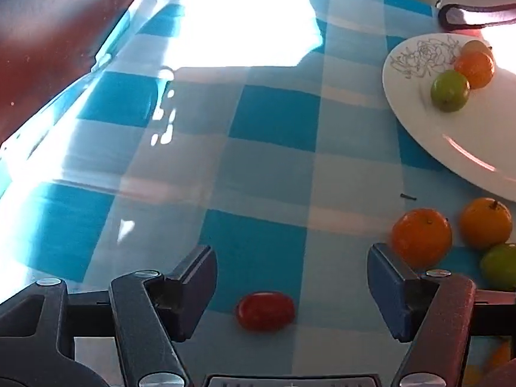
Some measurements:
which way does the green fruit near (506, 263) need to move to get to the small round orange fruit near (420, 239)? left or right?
left
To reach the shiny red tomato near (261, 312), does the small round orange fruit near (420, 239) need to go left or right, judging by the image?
left
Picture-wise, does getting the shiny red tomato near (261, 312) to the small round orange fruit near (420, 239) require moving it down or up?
up
